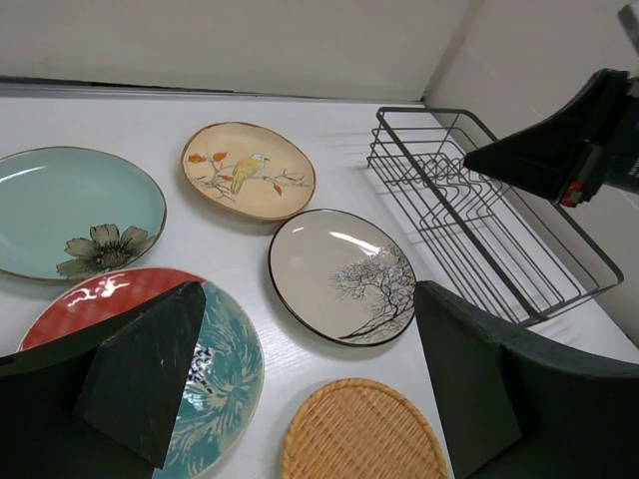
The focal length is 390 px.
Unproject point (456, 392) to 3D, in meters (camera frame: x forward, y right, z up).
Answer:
(0.104, 0.036, -0.040)

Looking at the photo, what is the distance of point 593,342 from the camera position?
647 millimetres

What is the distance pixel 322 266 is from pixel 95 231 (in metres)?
0.277

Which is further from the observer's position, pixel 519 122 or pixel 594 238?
pixel 519 122

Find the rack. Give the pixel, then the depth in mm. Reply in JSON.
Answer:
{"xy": [489, 215], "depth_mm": 772}

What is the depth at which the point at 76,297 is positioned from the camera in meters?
0.373

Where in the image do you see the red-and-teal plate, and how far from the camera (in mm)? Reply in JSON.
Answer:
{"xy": [215, 369], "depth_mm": 393}

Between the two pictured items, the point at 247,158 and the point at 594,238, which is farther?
the point at 594,238

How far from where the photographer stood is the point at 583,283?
30.02 inches

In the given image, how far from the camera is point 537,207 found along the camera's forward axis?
82.7cm

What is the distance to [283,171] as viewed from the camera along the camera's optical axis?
0.611 meters

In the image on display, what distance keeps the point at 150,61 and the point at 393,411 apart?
620 millimetres

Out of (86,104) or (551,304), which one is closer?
(86,104)

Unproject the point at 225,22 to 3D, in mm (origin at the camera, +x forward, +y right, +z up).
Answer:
(621, -156, 358)

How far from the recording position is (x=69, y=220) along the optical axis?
0.436 metres

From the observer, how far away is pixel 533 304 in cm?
65.2

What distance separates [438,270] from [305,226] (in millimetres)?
228

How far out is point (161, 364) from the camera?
0.112 m

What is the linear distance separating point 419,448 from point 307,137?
520mm
